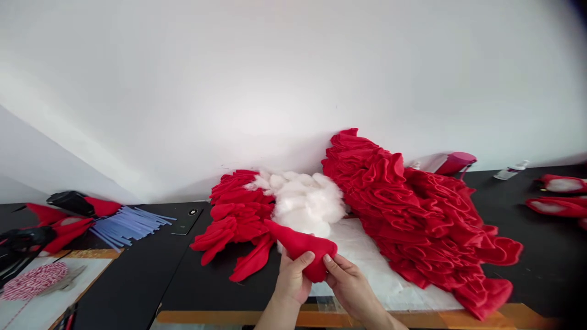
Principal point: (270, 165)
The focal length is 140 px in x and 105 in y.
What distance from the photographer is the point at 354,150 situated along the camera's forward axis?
497 mm

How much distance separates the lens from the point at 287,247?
28.9 cm

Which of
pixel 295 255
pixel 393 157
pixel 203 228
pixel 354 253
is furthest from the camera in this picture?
pixel 203 228

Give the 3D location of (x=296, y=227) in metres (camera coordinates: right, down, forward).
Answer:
(0.082, 0.259, 0.456)

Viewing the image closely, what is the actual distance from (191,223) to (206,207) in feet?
0.361

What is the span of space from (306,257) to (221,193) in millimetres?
481

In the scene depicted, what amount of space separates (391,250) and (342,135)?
0.498 metres

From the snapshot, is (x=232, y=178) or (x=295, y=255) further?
(x=232, y=178)

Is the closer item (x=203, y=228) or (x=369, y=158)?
(x=369, y=158)

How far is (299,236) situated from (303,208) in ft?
0.539

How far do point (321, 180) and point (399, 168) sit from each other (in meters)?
0.223

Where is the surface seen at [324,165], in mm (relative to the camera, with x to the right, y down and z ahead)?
(245, -4, 646)

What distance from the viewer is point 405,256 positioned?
402mm

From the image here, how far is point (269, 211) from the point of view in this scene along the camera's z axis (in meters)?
0.556

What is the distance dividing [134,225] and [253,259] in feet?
1.994

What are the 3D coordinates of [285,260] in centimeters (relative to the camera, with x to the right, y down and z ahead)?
(3.1, 25.7, 29.5)

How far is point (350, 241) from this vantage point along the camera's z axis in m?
0.494

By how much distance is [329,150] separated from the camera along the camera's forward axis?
0.608 m

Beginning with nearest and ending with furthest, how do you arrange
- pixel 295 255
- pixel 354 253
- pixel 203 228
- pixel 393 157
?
1. pixel 295 255
2. pixel 393 157
3. pixel 354 253
4. pixel 203 228

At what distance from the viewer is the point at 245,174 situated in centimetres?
69.8

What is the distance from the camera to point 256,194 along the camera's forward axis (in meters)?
0.620

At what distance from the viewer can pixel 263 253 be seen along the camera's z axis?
0.475 meters
